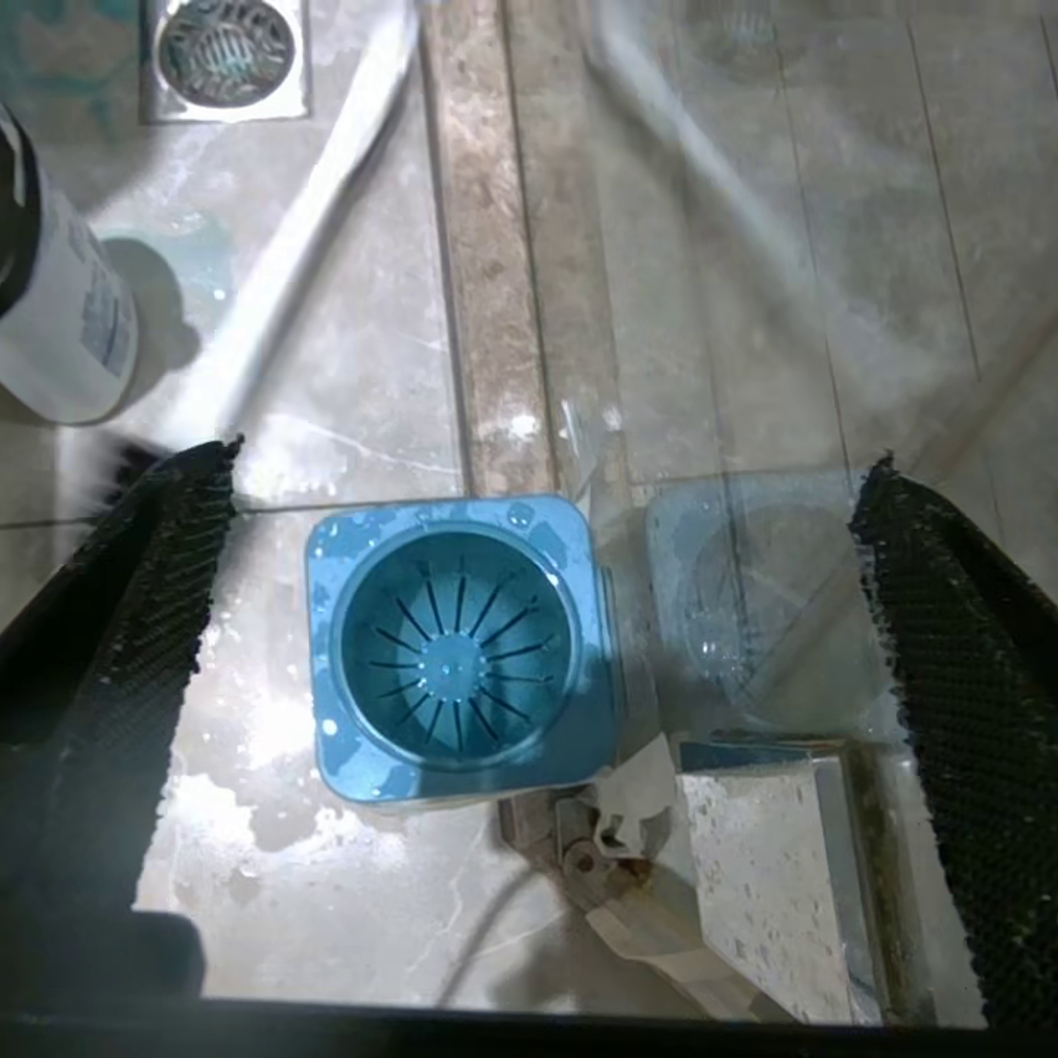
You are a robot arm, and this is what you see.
Operator: Estimate the blue holder's real width, not how big it looks in the image. No need to be exact. Tell me briefly.
Robot: Approximately 4 inches.
Operator: please estimate depth for the floor drain @ [224, 56]
No need to be exact. Tell me briefly.
Robot: Its depth is about 22 inches.
Operator: Please give distance of the floor drain @ [224, 56] from the blue holder @ [466, 710]. No need to be exact. Tell me briefly.
Robot: Estimated: 17 inches.
